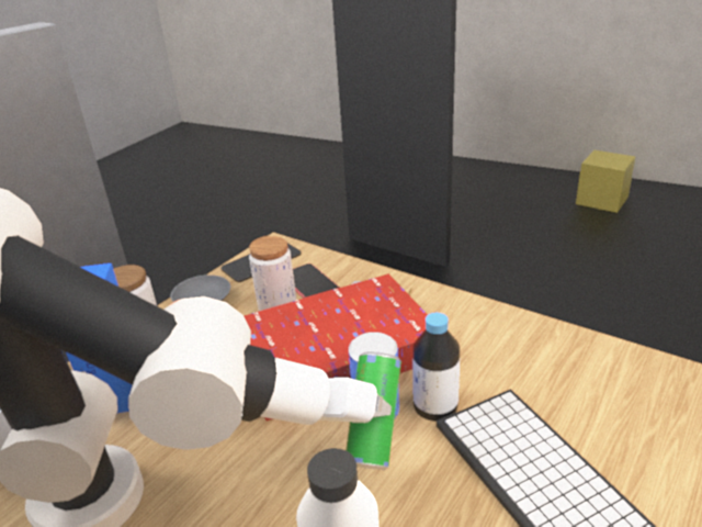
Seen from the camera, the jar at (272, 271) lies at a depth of one thousand twenty-six millimetres.
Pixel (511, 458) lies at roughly seven hundred seventy-one millimetres from the camera.
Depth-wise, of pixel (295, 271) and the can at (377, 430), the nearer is the can at (377, 430).
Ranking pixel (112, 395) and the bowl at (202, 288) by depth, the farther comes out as the bowl at (202, 288).
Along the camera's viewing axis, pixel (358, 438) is six hundred ninety-nine millimetres out.
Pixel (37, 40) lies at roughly one thousand eight hundred nine millimetres from the camera.
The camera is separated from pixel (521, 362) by nine hundred forty-seven millimetres.
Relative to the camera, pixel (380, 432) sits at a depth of seven hundred millimetres.
